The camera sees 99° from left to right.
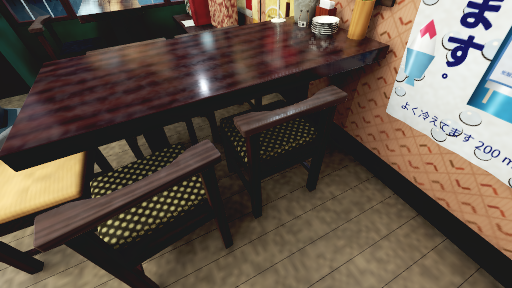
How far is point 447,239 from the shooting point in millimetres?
1101

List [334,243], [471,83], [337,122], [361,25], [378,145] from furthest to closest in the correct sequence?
[337,122], [378,145], [334,243], [361,25], [471,83]

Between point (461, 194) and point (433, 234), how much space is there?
272mm

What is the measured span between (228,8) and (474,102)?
77.01 inches

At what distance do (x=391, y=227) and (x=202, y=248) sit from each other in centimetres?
98.9

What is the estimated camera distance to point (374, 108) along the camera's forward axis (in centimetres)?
124.3

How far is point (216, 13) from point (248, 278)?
7.762 ft

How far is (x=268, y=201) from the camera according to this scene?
1293 millimetres

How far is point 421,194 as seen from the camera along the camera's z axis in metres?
1.150

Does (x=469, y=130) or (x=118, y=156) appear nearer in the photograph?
(x=469, y=130)

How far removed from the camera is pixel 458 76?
0.843 m

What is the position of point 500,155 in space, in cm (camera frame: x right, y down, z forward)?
(90.5, 4.3, 81.3)

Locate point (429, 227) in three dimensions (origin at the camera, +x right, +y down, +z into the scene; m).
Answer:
(0.907, 0.437, 1.148)

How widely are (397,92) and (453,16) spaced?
34.9 centimetres

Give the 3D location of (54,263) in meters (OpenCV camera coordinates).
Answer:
(-0.995, 0.590, 1.084)

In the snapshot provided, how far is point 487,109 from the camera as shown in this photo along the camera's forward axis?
0.802 m

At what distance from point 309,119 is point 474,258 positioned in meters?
1.240

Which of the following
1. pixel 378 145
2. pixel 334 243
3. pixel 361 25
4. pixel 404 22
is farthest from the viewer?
pixel 378 145

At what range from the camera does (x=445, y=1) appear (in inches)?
31.69

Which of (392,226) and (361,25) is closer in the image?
(361,25)

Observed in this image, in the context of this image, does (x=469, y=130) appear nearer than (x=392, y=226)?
Yes

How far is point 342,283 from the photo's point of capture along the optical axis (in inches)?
38.55

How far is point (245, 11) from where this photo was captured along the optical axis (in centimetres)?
222.0
